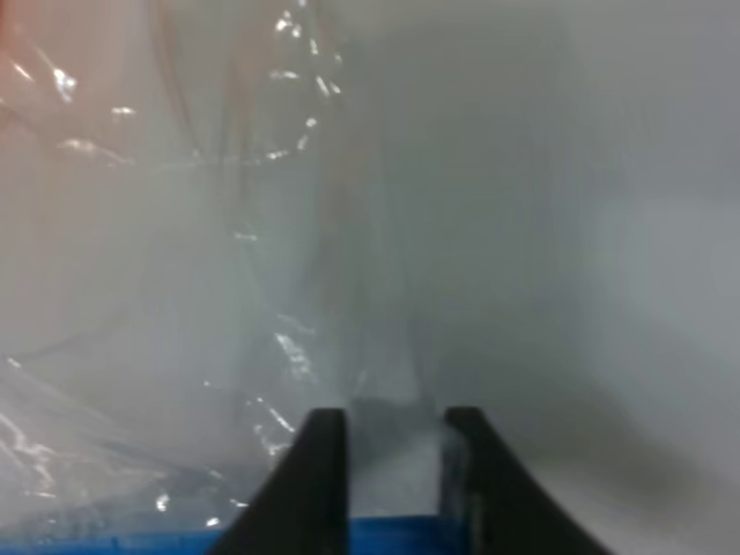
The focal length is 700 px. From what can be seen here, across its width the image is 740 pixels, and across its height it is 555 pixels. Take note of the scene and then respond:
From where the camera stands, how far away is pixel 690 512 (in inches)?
4.53

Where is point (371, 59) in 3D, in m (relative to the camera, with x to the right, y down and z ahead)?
(0.000, -0.041, 0.132)

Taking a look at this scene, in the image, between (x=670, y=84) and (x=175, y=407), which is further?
(x=175, y=407)

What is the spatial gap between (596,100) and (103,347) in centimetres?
12.0

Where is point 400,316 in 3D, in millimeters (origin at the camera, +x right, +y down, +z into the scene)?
(5, 7, 135)

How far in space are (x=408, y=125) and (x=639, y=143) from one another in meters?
0.040

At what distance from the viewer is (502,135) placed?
12.4cm

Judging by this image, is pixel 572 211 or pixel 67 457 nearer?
pixel 572 211

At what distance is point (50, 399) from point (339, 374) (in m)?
0.079

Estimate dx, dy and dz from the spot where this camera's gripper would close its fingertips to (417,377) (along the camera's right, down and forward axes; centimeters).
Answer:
(0.6, -1.1, 1.5)

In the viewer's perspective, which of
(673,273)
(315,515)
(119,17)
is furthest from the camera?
(119,17)

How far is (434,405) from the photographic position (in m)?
0.135

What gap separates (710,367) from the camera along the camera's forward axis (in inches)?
4.35

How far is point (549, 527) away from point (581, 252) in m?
0.052

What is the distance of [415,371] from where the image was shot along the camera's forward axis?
0.135m

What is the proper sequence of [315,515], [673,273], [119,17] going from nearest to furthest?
[315,515] → [673,273] → [119,17]

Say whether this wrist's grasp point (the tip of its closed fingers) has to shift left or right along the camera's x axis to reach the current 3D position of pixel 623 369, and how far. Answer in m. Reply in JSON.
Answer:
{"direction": "right", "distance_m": 0.039}

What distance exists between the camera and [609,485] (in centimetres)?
12.2

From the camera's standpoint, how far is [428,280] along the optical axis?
5.19 inches

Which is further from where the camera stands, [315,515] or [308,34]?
[308,34]

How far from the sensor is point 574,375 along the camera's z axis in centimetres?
12.2

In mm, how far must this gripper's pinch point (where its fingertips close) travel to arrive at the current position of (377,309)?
29

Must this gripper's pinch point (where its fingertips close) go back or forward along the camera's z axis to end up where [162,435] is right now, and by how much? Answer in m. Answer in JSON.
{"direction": "forward", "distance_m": 0.039}

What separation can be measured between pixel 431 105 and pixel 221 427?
81 mm

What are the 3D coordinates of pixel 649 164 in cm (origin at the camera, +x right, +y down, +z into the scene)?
(4.4, -1.8, 11.3)

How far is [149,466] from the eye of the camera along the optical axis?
162 millimetres
